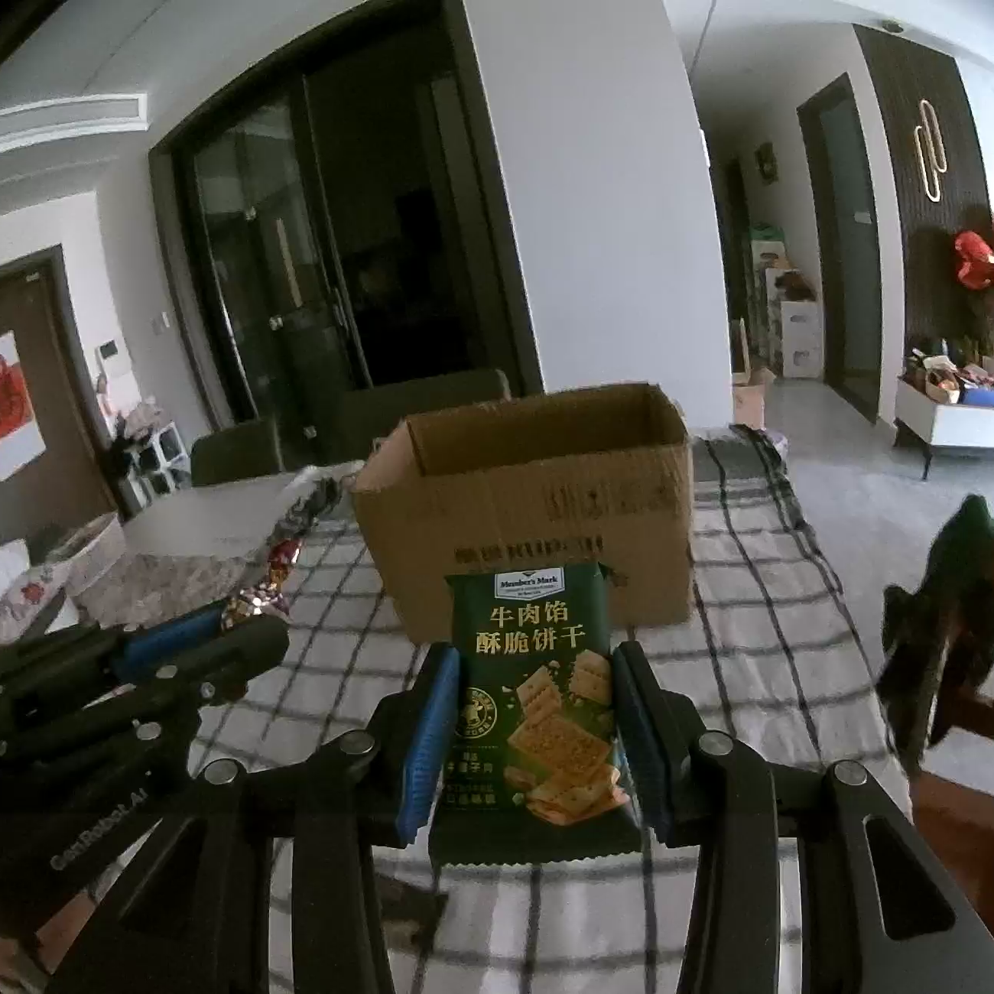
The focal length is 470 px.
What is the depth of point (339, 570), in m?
0.506
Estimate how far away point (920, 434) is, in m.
1.600
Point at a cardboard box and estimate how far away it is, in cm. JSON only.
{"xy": [576, 474], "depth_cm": 28.1}
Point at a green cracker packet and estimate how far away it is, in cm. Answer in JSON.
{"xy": [534, 774], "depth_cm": 9.7}
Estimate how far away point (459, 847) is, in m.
0.087
